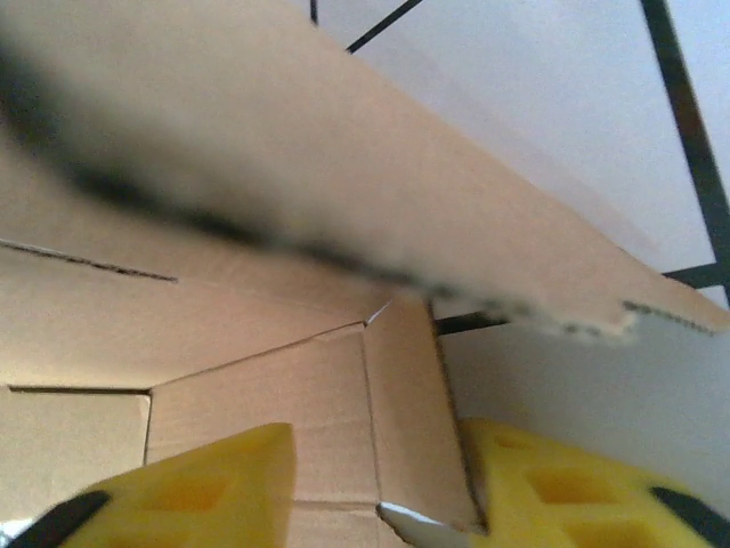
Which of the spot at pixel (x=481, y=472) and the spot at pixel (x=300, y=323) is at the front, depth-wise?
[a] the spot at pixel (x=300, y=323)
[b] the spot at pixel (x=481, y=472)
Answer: b
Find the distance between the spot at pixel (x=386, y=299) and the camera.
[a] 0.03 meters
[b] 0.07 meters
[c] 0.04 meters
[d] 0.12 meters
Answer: d
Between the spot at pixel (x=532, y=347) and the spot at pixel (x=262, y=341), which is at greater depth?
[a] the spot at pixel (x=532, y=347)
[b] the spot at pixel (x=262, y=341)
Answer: b
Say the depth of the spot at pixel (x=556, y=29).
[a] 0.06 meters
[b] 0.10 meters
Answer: b
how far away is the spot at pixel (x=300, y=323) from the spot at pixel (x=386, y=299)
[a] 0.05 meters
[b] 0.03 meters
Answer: b
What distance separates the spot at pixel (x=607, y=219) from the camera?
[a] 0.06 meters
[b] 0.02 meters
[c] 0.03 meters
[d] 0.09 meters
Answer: d
